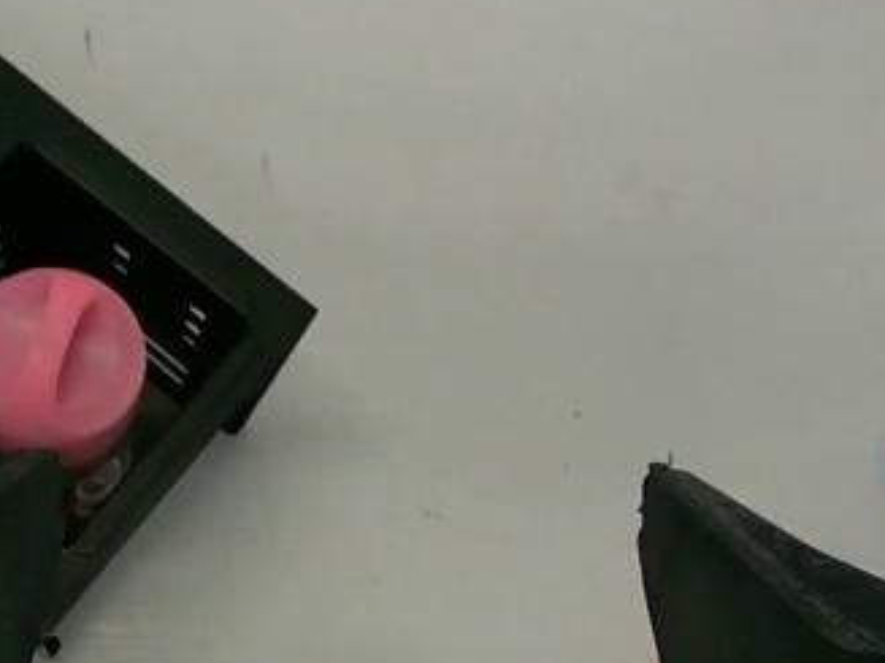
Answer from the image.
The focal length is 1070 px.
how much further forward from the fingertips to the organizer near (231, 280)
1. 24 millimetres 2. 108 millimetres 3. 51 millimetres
2.

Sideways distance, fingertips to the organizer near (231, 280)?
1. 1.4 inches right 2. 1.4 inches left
2.

